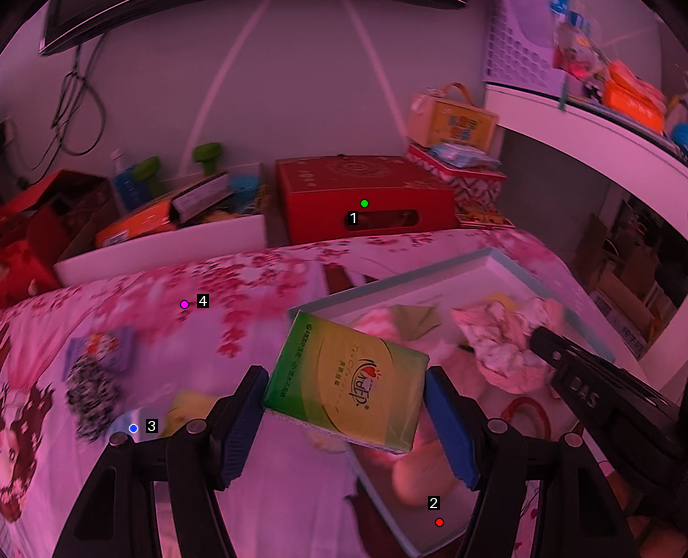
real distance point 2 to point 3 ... 22 cm
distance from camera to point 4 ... 29 cm
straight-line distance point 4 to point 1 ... 33 cm
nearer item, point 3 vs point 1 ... Point 3
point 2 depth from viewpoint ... 13 cm
